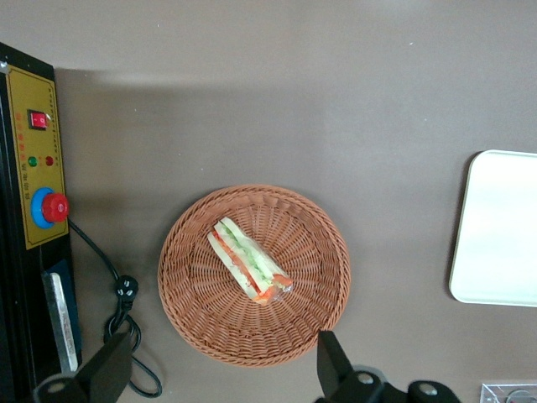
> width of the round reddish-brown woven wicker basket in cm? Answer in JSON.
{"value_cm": 29.3}
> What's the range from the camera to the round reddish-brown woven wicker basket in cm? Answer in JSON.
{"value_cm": 53.6}
